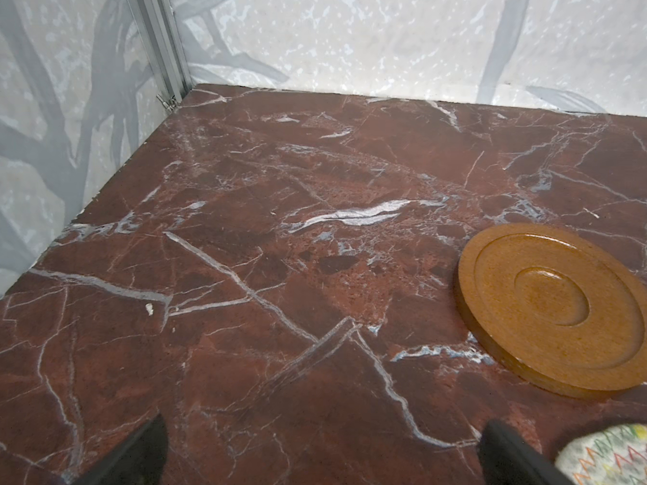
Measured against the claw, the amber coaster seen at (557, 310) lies right.
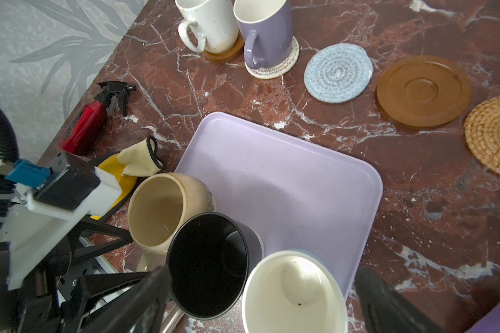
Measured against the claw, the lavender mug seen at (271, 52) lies right.
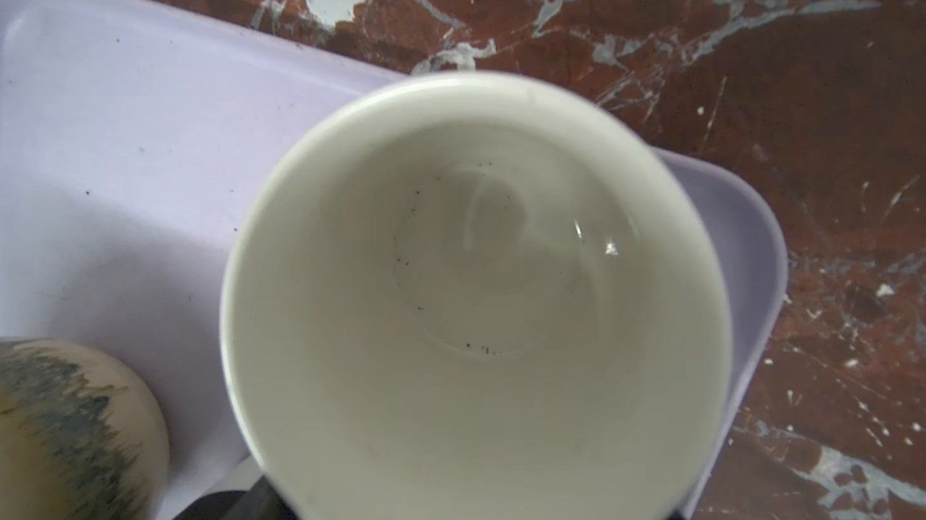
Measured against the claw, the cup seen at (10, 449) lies left.
